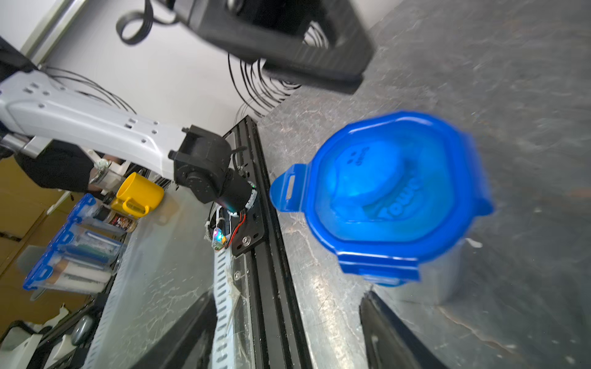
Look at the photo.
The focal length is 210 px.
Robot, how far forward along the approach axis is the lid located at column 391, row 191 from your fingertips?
That'd be 2.7 centimetres.

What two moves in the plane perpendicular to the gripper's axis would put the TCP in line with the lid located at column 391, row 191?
Shift 4.9 centimetres right and 3.9 centimetres up.

